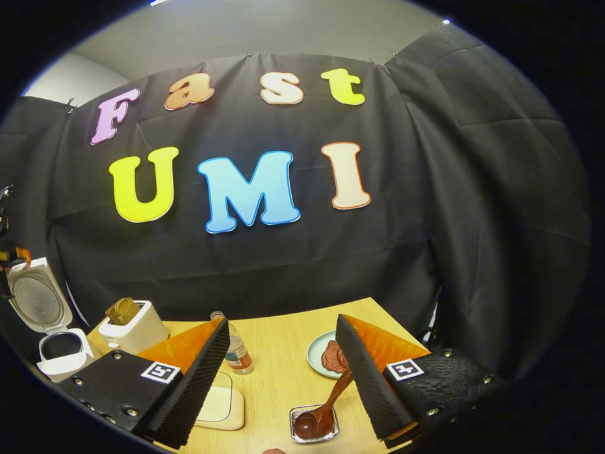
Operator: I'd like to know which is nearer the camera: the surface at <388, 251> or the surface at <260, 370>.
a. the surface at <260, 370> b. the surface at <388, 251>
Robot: a.
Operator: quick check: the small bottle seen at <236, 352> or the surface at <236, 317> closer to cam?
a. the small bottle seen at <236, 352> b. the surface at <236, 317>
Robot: a.
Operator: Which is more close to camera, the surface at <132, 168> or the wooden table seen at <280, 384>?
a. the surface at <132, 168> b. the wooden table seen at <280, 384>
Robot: b.
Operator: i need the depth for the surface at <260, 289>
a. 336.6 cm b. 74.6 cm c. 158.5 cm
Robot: b.
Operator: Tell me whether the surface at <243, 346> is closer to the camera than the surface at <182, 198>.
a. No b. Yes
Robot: b.
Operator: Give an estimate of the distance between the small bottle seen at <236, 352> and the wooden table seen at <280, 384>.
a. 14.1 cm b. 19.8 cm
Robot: a.
